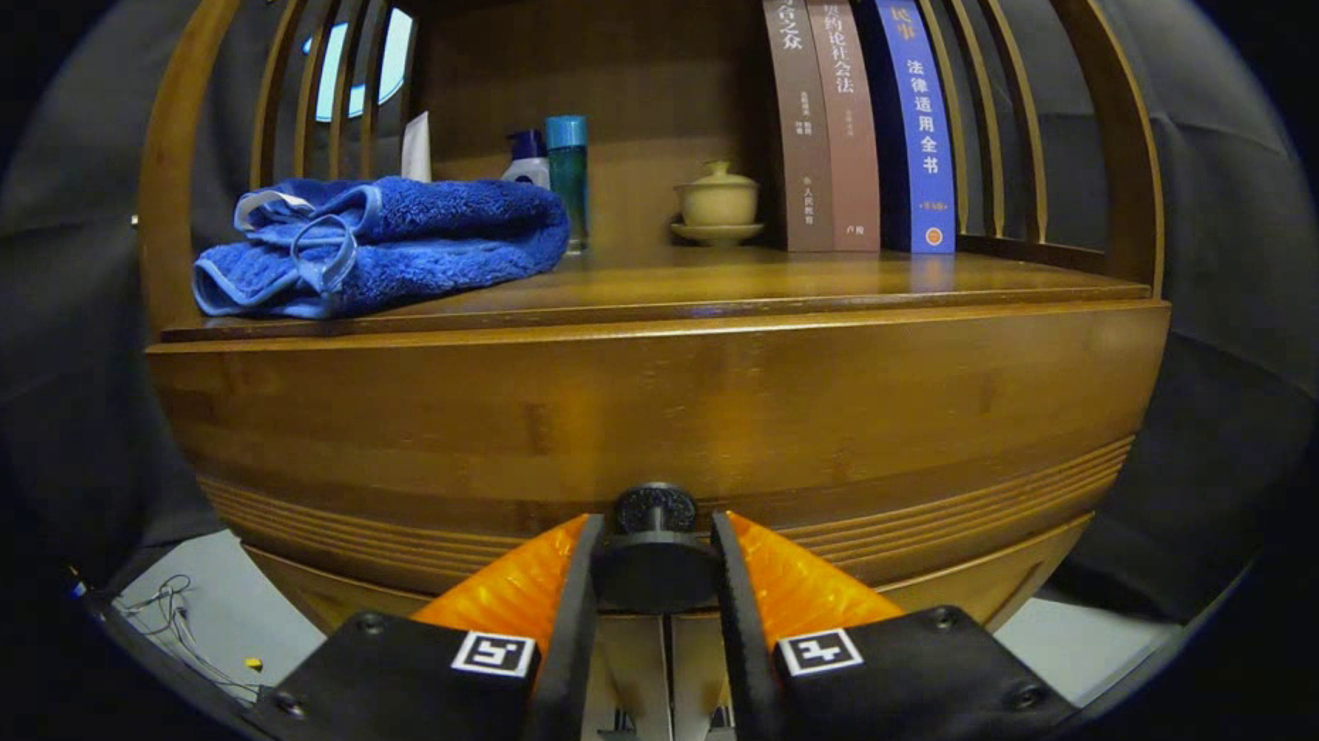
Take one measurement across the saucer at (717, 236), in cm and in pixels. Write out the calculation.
True size ≈ 6.8 cm
Edges: (676, 233), (754, 234)
Size in pixels = √((754 - 676)² + (234 - 233)²) = 78 px
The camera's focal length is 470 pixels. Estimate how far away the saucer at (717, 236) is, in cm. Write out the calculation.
Depth = focal length × true size / size in pixels = 470 × 6.8 / 78 = 41.0 cm
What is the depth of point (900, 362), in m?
0.140
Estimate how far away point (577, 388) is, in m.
0.141
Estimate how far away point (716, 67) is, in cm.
42.0
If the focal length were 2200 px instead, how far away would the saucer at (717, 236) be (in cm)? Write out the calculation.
Depth = focal length × true size / size in pixels = 2200 × 6.8 / 78 = 191.8 cm
